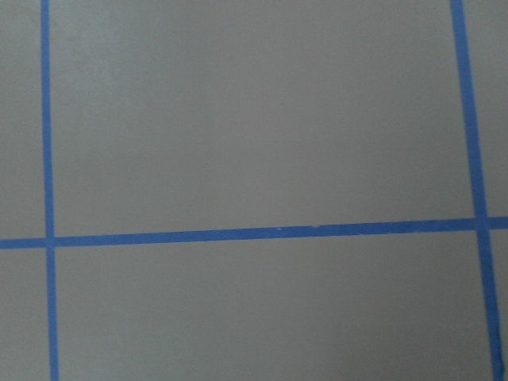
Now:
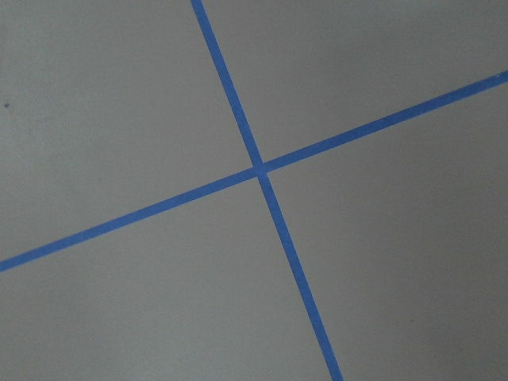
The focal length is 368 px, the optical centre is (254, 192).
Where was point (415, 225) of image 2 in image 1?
[164, 343]
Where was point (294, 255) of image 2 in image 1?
[56, 330]
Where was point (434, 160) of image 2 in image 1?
[199, 289]
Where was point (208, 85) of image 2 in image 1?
[35, 152]
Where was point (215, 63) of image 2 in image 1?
[46, 134]
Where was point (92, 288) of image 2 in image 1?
out of view
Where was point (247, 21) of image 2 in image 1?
[82, 105]
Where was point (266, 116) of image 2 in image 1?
[71, 195]
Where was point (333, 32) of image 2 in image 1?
[149, 138]
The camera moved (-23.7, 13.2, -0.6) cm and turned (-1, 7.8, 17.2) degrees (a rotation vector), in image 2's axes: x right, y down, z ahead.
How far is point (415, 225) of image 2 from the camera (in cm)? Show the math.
Match in image 1: (164, 343)
Lens distortion: small
With the camera's turn undone = (164, 343) rotated by (1, -7.8, -17.2) degrees = (161, 369)
Shift in x = 161 - 415 = -254 px
Pixels from centre = 161 - 254 = -93 px
Depth = (focal length × move right - pixels from centre × move ahead) / shift = (368 × (-23.7) - (-93) × (-0.6)) / (-254) = (-8721.6 - 55.8) / (-254) = -8777.4 / (-254) = 34.6 cm
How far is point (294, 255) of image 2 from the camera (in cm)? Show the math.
Match in image 1: (56, 330)
Lens distortion: small
With the camera's turn undone = (56, 330) rotated by (1, -7.8, -17.2) degrees = (43, 397)
Shift in x = 43 - 294 = -251 px
Pixels from centre = 43 - 254 = -211 px
Depth = (focal length × move right - pixels from centre × move ahead) / shift = (368 × (-23.7) - (-211) × (-0.6)) / (-251) = (-8721.6 - 126.6) / (-251) = -8848.2 / (-251) = 35.3 cm
